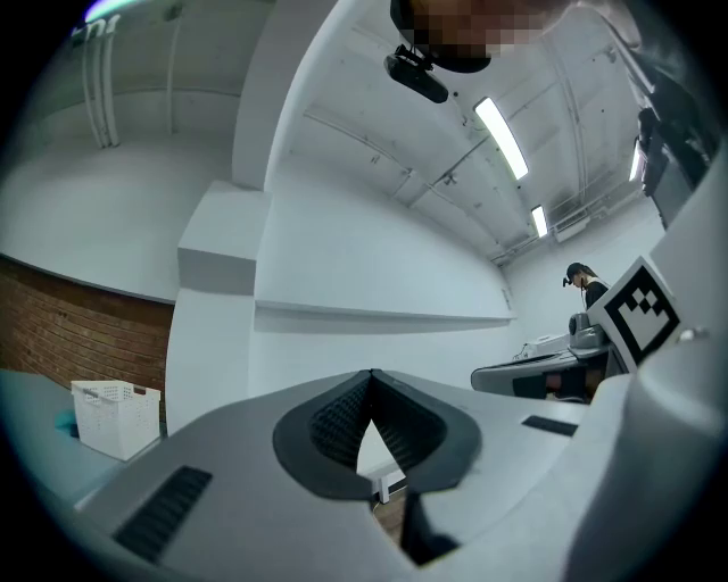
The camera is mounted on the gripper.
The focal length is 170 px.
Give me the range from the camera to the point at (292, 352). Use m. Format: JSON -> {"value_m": 0.97}
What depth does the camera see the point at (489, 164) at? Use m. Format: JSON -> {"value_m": 1.67}
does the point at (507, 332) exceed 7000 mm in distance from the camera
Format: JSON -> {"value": false}
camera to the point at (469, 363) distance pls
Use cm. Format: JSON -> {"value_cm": 188}
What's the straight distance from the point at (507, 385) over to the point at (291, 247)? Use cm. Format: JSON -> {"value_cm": 117}
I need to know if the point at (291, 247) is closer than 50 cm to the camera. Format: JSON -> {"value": false}
